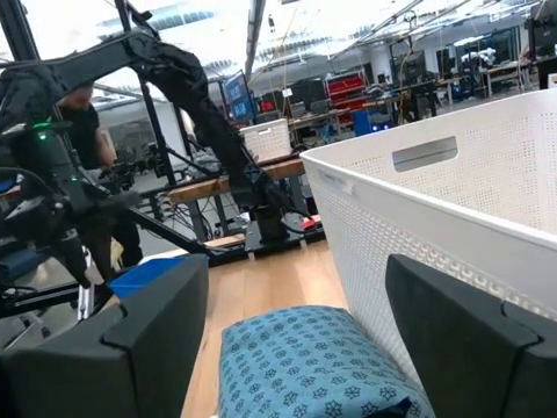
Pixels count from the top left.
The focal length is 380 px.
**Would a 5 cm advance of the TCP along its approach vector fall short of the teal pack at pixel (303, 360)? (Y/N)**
Y

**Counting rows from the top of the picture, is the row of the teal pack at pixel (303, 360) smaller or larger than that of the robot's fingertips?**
larger

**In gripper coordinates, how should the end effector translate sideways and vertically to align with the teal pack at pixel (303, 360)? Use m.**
right 0.016 m, down 0.143 m

